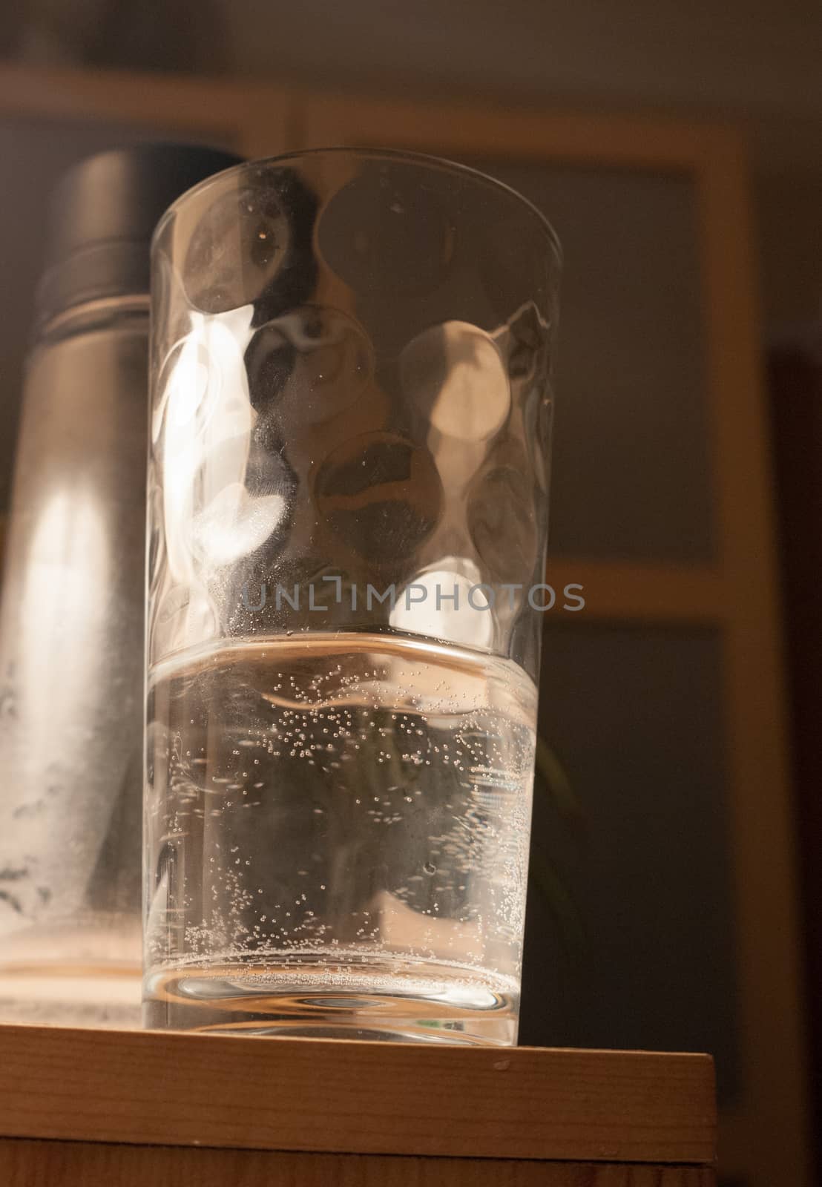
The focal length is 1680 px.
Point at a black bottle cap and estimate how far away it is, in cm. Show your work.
Position in the image: (116, 219)
Edge pixels: (37, 320), (184, 144)
Apparent size = sqrt((184 - 37)**2 + (320 - 144)**2) = 229 px
Real size ~ 4.9 cm
Depth = focal length * real size / apparent size = 1680 * 4.9 / 229 = 35.9 cm
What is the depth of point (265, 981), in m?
0.26
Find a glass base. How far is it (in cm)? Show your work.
Position in the image: (336, 1000)
Edge pixels: (148, 996), (518, 1003)
Apparent size = sqrt((518 - 148)**2 + (1003 - 996)**2) = 370 px
Real size ~ 5.8 cm
Depth = focal length * real size / apparent size = 1680 * 5.8 / 370 = 26.3 cm
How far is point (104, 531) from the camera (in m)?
0.34
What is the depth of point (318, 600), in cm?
27.0
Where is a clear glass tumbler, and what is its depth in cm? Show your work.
Position in the image: (343, 599)
Edge pixels: (329, 1033), (357, 157)
Apparent size = sqrt((357 - 329)**2 + (1033 - 157)**2) = 876 px
Real size ~ 14.5 cm
Depth = focal length * real size / apparent size = 1680 * 14.5 / 876 = 27.8 cm
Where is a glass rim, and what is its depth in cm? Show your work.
Position in the image: (379, 156)
Edge pixels: (179, 195), (539, 209)
Apparent size = sqrt((539 - 179)**2 + (209 - 195)**2) = 360 px
Real size ~ 6.3 cm
Depth = focal length * real size / apparent size = 1680 * 6.3 / 360 = 29.4 cm
